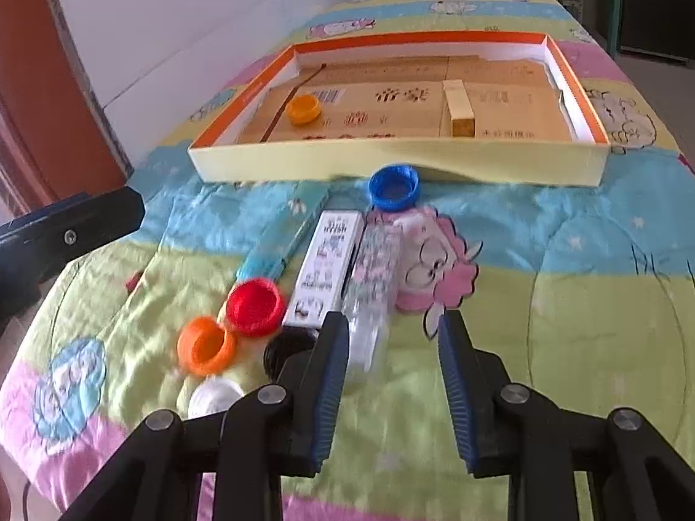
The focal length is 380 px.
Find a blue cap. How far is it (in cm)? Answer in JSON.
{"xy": [395, 187], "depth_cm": 23.8}
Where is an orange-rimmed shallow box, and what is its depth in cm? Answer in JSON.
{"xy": [381, 87], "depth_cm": 33.6}
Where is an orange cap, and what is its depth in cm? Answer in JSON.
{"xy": [207, 348], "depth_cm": 17.0}
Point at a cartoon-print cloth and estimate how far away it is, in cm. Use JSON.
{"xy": [610, 295], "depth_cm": 16.7}
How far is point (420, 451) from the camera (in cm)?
13.0
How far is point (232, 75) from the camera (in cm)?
47.1
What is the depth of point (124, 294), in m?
0.20
